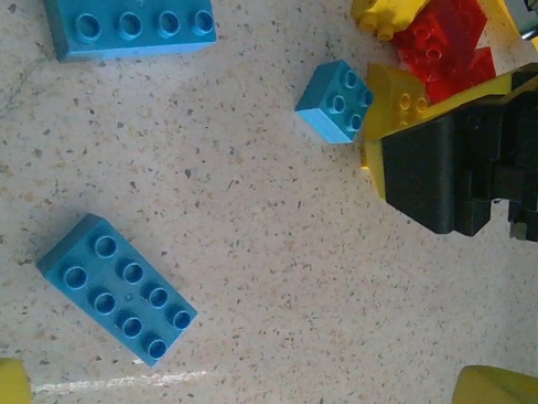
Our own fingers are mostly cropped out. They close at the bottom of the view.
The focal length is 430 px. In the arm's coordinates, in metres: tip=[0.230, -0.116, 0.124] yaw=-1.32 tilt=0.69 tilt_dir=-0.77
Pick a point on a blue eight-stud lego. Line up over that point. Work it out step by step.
Blue eight-stud lego: at (117, 289)
Spot straight below the gripper: (105, 289)
Error right in the picture: about 0.005 m
Error up in the picture: about -0.002 m
Picture right, in the arm's axes = (cos(yaw), sin(yaw)) = (cos(-1.32), sin(-1.32)) = (0.248, -0.969)
Picture up, in the arm's axes = (-sin(yaw), cos(yaw)) = (0.969, 0.248)
Move = error right * picture right + error up * picture up = 0.005 * (0.248, -0.969) + (-0.002) * (0.969, 0.248) = (-0.001, -0.005) m
Target = tip + move = (0.230, -0.116) + (-0.001, -0.005) = (0.229, -0.121) m
Distance to move = sqrt((-0.001)^2 + (-0.005)^2) = 0.005 m
Lined up before moving (within 0.02 m)? 0.005 < 0.02, so yes
